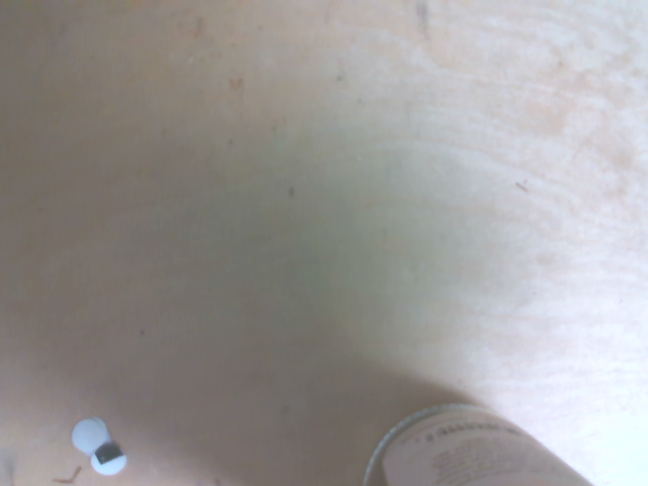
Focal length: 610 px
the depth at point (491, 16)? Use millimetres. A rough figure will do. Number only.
166
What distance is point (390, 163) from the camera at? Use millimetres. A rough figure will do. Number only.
168
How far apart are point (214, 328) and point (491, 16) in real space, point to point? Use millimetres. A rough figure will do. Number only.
112
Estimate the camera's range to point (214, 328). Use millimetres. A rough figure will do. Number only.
166
